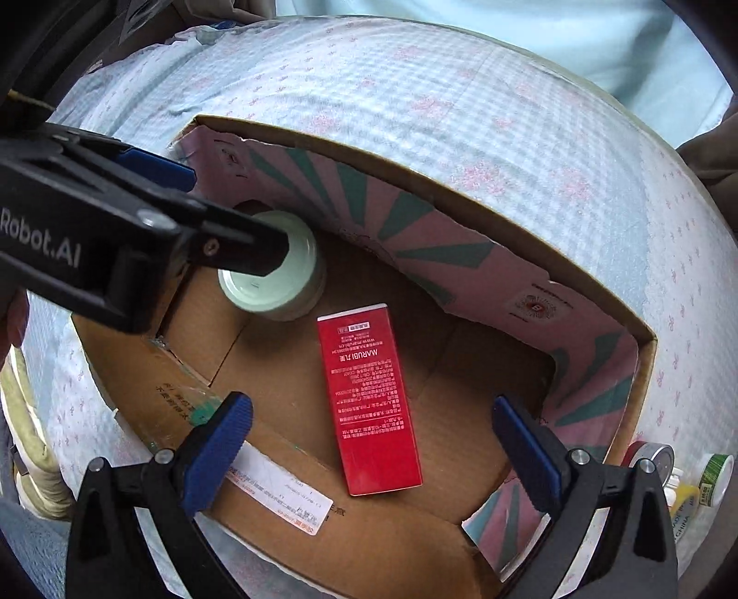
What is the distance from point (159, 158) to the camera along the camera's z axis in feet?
0.333

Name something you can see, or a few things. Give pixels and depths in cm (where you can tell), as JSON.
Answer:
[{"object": "red carton", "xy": [369, 401], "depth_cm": 14.2}, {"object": "pale green lid", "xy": [276, 276]}, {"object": "open cardboard box", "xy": [461, 194], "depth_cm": 10.0}]

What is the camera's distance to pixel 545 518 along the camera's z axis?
0.083 m

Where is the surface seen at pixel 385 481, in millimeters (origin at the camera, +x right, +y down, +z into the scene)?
(9, 87, 131)

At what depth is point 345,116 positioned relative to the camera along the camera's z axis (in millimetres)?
235

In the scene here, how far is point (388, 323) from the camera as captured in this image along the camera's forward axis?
0.151 meters

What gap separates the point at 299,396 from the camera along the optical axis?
0.598ft

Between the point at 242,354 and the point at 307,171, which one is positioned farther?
the point at 242,354

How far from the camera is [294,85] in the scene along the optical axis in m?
0.261

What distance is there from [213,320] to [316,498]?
0.151 metres

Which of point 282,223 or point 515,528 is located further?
point 282,223

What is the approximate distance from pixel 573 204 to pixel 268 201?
0.861 ft

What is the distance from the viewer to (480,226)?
10.4 cm

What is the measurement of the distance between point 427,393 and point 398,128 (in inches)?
9.17

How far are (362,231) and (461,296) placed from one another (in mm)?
71

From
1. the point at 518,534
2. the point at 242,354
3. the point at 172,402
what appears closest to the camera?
the point at 518,534

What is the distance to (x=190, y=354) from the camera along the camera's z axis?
0.194m

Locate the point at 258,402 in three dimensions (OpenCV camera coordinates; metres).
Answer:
(-0.079, 0.061, 0.183)
